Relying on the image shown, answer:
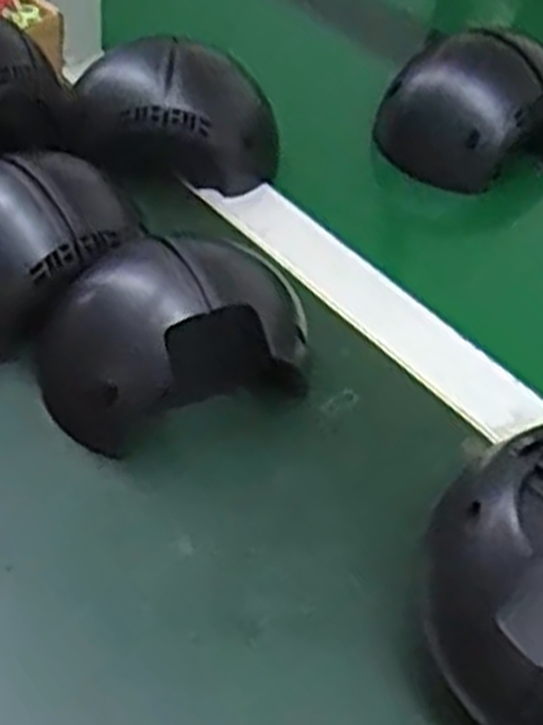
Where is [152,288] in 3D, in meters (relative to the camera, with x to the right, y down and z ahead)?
(-0.055, -0.034, 0.474)

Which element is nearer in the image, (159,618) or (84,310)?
(159,618)

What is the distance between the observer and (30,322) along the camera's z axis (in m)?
0.488

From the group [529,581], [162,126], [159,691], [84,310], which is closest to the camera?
[529,581]

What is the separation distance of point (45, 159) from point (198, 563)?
0.755 feet

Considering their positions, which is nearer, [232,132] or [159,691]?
[159,691]

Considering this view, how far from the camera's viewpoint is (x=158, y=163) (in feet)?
1.901

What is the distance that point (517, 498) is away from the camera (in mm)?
378

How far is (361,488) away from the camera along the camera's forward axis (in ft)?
1.525

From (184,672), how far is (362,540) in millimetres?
94

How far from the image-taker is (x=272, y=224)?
598 mm

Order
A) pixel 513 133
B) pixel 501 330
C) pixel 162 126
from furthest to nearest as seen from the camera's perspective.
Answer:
1. pixel 501 330
2. pixel 513 133
3. pixel 162 126

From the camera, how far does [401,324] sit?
22.19 inches

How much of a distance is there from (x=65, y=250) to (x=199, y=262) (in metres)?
0.064

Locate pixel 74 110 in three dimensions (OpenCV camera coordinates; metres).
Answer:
(-0.105, -0.135, 0.548)

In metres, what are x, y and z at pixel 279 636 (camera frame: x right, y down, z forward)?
(0.003, 0.112, 0.429)

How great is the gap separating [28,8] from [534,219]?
0.479 meters

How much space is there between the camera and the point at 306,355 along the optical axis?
50.2 centimetres

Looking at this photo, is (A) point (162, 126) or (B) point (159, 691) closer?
(B) point (159, 691)

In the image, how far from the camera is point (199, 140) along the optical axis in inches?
22.92

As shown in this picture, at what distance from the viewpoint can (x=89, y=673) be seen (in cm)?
41.2

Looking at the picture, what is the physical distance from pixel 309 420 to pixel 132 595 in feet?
0.391
